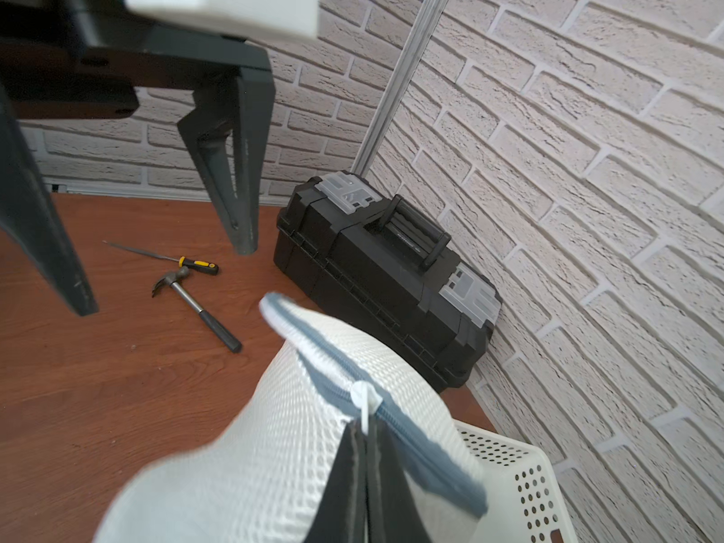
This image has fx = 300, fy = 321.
Looking at the spot at (359, 103) and the spot at (557, 147), the one further back is the spot at (359, 103).
Relative to the camera, the spot at (22, 426) sits at a depth of 31.8 centimeters.
The distance between the lens and the spot at (658, 436) is 42.8 centimeters.
The z-distance from the camera to the spot at (227, 113) is 15.2 centimeters.
Out of the spot at (83, 289) and the spot at (672, 108), closest to the camera is the spot at (83, 289).
As the crow flies, the spot at (22, 426) to the spot at (359, 103) is 79.7 centimeters.
The distance of the spot at (557, 147) from the spot at (227, 113) is about 56.6 centimeters.
